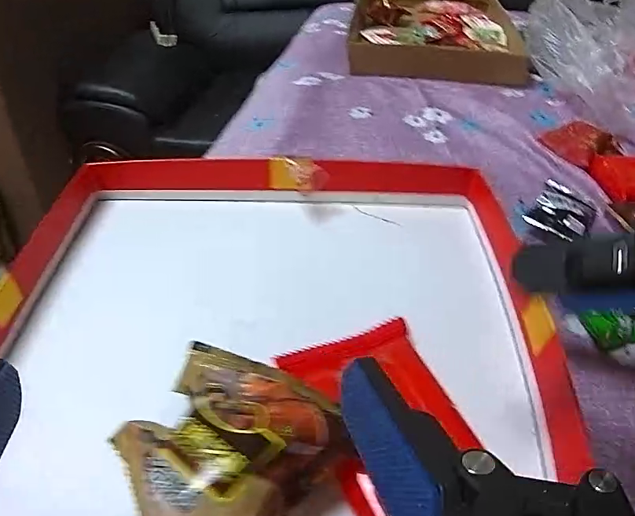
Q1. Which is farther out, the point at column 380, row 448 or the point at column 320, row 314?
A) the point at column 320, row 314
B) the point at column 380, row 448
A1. A

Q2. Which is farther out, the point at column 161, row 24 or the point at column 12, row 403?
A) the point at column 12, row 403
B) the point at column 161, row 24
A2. B

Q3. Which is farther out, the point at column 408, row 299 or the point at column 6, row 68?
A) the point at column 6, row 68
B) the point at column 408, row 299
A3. A

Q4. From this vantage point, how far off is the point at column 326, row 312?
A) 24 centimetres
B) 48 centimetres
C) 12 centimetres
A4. A

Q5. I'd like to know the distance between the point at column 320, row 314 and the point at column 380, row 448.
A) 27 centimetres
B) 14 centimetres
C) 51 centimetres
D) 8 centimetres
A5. B

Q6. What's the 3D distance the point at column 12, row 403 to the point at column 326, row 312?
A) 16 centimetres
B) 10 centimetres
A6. A

